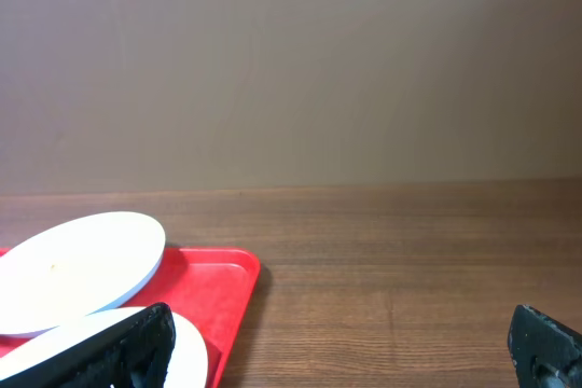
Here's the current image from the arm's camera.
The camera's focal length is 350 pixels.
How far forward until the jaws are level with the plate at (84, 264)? Approximately 10.5 inches.
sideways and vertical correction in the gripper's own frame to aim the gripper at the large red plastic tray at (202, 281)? Go 6.3 inches to the left and 7.3 inches down.
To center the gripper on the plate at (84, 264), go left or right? I'm going with left.
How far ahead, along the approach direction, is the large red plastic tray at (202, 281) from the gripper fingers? Roughly 9.6 inches ahead of the tips.
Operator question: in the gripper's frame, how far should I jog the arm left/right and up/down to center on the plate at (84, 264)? In the end effector's frame, pointing the fingers straight at the plate at (84, 264) calls for a shift of 12.2 inches to the left and 7.1 inches down.
